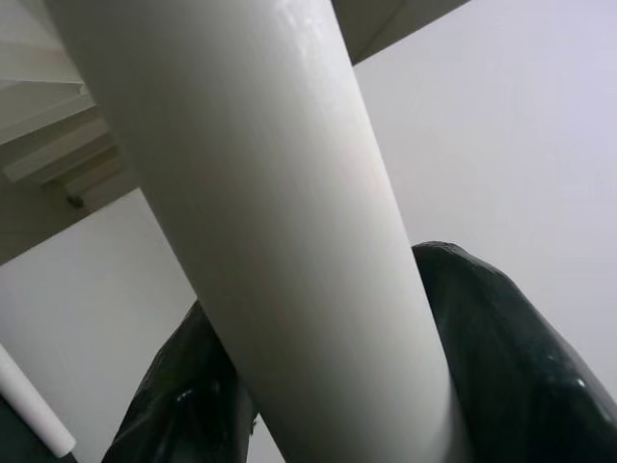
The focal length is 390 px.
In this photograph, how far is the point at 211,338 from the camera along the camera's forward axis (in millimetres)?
65

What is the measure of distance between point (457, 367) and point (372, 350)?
1.8 centimetres

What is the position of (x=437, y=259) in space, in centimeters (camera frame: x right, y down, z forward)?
(2.5, 0.6, 7.6)

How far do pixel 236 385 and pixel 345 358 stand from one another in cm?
1.9

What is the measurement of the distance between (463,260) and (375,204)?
0.085 feet

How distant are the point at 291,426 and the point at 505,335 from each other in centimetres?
3.5

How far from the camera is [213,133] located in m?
0.06

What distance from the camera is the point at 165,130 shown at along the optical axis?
0.198 feet

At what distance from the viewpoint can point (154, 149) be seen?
0.06 m

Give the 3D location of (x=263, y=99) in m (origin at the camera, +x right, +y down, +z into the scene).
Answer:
(-0.007, -0.019, 0.058)

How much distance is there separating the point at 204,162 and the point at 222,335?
2.8cm

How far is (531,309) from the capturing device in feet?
0.20

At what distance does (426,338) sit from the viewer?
0.200ft

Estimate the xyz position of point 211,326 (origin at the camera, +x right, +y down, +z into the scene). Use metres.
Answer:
(-0.017, 0.017, 0.066)

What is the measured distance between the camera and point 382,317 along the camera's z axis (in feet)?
0.19

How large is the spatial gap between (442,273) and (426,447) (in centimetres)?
2.9

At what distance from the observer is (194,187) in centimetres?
6.2

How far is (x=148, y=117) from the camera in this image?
60 mm
